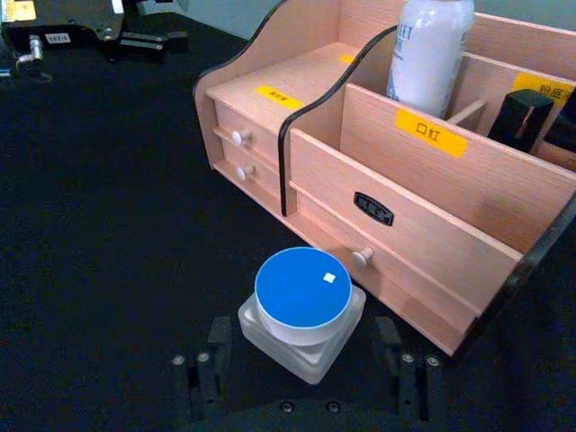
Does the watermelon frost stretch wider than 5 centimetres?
yes
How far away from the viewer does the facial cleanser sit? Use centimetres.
about 21.7 centimetres
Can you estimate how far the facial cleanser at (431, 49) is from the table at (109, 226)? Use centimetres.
about 28.8 centimetres
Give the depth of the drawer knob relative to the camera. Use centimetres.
about 24.5 centimetres
